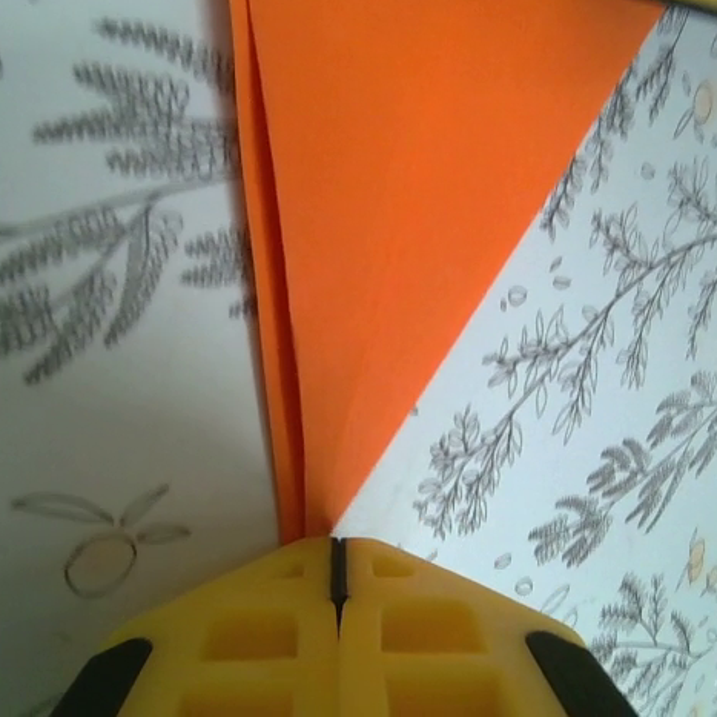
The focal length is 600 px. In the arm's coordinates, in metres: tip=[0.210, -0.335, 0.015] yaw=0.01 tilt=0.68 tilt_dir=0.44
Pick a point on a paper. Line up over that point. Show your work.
Paper: at (413, 181)
Spot straight below the gripper: (327, 561)
Offset right in the image ≈ 0.016 m
Offset up in the image ≈ 0.060 m
Image right, in the arm's axes = (cos(yaw), sin(yaw)) = (cos(0.01), sin(0.01)) = (1.000, 0.010)
Image up, in the arm's axes = (-sin(yaw), cos(yaw)) = (-0.010, 1.000)
Move = offset right * image right + offset up * image up = 0.016 * (1.000, 0.010) + 0.060 * (-0.010, 1.000) = (0.015, 0.060) m
New position = tip + move = (0.210, -0.335) + (0.015, 0.060) = (0.225, -0.275) m
Length of the move = sqrt(0.015^2 + 0.060^2) = 0.062 m
Lined up already (within 0.02 m)? 0.062 >= 0.02, so no
